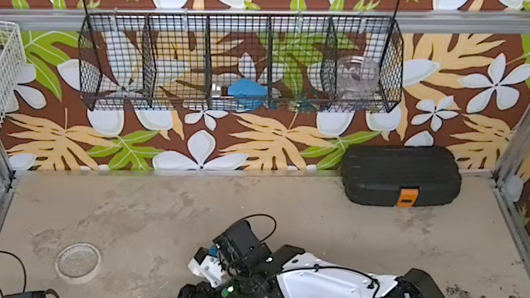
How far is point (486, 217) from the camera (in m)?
1.17
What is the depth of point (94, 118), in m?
1.16
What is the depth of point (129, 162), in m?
1.26
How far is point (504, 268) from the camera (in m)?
1.08
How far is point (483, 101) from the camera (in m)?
1.11
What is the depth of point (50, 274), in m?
1.05
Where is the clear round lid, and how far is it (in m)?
(79, 262), 1.075 m
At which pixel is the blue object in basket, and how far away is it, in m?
(245, 92), 0.959 m
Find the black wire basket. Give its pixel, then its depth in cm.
(173, 53), 101.4 cm
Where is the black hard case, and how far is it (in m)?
(384, 176), 1.171 m
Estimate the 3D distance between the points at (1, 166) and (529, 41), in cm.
115.9
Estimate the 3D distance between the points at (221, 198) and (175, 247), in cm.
17.7
